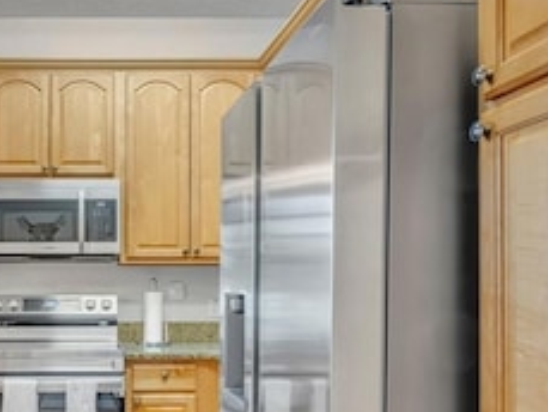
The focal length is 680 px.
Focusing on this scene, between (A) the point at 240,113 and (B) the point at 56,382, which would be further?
(B) the point at 56,382

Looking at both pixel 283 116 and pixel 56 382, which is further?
pixel 56 382

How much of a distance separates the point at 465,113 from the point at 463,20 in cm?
16

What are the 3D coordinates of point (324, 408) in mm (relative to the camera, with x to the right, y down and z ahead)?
(88, 386, 1319)

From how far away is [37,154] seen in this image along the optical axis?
3.56m

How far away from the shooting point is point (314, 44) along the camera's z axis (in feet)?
4.81

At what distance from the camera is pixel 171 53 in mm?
4115

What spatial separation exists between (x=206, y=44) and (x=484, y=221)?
320cm

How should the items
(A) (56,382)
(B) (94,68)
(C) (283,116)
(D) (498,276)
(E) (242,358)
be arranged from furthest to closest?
(B) (94,68) > (A) (56,382) > (E) (242,358) > (C) (283,116) > (D) (498,276)

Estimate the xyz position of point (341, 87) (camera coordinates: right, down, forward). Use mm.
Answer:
(104, -208, 1340)

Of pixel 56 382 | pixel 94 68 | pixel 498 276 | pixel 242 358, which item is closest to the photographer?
pixel 498 276

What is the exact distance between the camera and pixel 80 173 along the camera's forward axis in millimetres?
3620

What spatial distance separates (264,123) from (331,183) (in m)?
0.53

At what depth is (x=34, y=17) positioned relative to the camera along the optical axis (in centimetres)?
392

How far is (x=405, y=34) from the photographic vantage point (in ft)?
4.35

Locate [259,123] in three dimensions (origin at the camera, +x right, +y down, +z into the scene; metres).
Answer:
(-0.05, -0.21, 1.85)

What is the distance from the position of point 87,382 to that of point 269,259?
182cm

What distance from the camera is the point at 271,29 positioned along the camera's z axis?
4.27 m

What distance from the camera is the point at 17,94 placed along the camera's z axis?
3574 mm

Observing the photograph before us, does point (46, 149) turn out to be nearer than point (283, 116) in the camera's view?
No

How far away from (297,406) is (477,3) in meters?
0.82

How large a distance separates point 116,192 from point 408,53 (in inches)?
98.7

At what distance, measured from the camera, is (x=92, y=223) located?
3.55m
